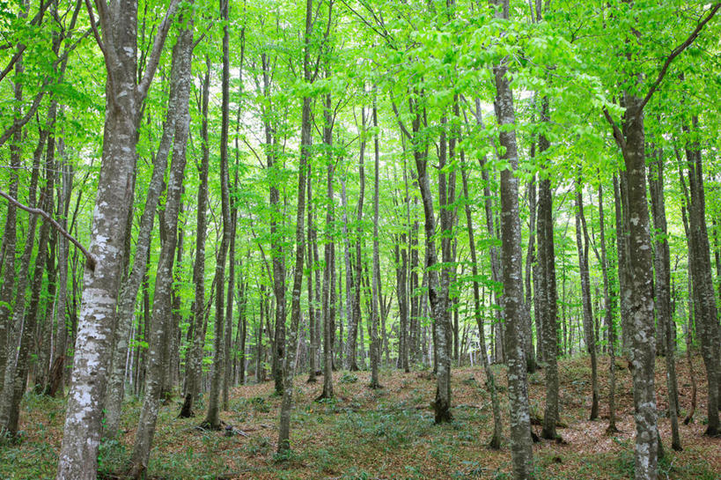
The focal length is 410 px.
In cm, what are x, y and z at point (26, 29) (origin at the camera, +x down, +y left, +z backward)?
(-349, 553, -672)

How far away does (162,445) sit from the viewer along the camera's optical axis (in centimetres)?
965

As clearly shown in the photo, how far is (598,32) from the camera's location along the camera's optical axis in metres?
6.85

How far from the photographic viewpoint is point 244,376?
32.3m

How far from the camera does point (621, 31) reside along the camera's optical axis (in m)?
6.38

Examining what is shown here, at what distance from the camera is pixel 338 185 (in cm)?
1956

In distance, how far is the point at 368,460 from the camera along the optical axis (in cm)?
958

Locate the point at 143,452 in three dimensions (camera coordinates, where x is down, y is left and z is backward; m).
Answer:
(3.81, 3.89, -7.29)

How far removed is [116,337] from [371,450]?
23.7 feet

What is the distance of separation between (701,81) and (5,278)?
15.3 m

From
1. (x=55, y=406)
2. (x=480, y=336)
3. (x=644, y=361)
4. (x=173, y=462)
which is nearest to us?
(x=644, y=361)

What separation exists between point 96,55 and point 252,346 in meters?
38.8

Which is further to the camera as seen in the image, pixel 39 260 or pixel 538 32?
pixel 39 260

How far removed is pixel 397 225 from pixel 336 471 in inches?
713

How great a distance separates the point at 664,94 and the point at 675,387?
7.14 m

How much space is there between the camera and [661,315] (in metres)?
10.4

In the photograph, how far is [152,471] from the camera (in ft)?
25.3

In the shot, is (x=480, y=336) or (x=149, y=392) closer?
(x=149, y=392)

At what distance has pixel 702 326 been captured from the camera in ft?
36.0

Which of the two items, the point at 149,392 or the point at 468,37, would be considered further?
the point at 149,392

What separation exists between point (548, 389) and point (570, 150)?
6.79 meters

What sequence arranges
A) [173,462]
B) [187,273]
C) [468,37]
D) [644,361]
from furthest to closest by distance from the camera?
1. [187,273]
2. [173,462]
3. [644,361]
4. [468,37]

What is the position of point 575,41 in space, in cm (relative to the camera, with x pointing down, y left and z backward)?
(-345, -374, -707)
